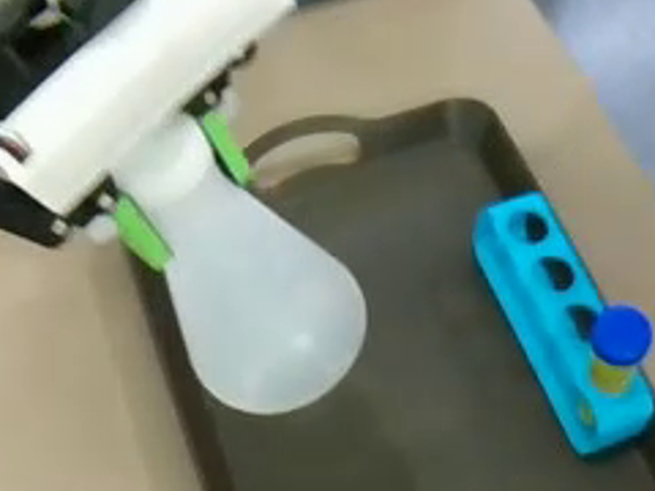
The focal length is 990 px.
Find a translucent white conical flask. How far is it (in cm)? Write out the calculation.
Position in the image: (274, 315)
Edges: (181, 323), (282, 219)
Size in the image = √((282 − 181)² + (323 − 219)²) = 145 px
Physical size ≈ 6.0 cm
Distance from the camera = focal length × physical size / size in the image = 990 × 6.0 / 145 = 41.0 cm
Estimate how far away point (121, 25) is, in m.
0.199
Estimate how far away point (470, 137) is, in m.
0.735
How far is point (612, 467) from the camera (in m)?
0.623
